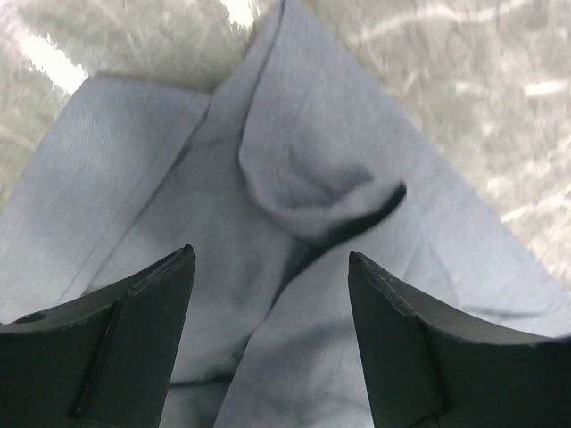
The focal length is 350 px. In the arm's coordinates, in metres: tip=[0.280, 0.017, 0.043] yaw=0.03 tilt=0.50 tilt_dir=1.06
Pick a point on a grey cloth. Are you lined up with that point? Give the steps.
Grey cloth: pixel (248, 173)
Where the gripper would land: (256, 226)
Gap right in the image ≈ -0.003 m
Gap up in the image ≈ 0.029 m
Image right, in the arm's axes = (cos(yaw), sin(yaw)) = (cos(0.03), sin(0.03)) = (1.000, 0.030)
Image up, in the arm's axes = (-sin(yaw), cos(yaw)) = (-0.030, 1.000)
Move = gap right × image right + gap up × image up = -0.003 × (1.000, 0.030) + 0.029 × (-0.030, 1.000) = (-0.004, 0.029) m
Target = tip + move = (0.280, 0.017) + (-0.004, 0.029) = (0.276, 0.046) m
Length of the move = √((-0.004)² + 0.029²) = 0.029 m
Lined up (within 0.02 m)? 0.029 ≥ 0.02, so no
